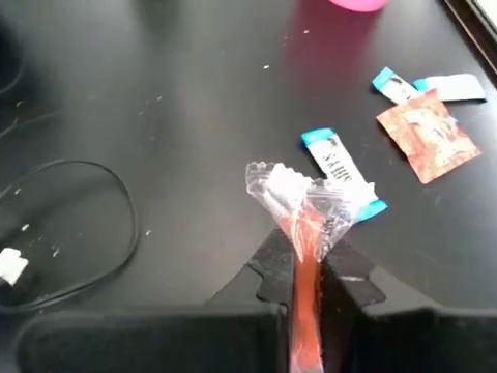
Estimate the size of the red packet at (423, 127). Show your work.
True size ≈ 8.2 cm
Edge pixels: (406, 102), (452, 169)
Apparent size = √((452 − 406)² + (169 − 102)²) = 81 px
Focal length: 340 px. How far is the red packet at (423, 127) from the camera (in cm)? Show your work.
Depth = focal length × true size ÷ apparent size = 340 × 8.2 ÷ 81 = 34.4 cm
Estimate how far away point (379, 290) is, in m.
0.063
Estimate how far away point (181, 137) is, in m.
0.289
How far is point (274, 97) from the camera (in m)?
0.329
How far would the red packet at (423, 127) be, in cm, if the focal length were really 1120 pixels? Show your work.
Depth = focal length × true size ÷ apparent size = 1120 × 8.2 ÷ 81 = 113.4 cm
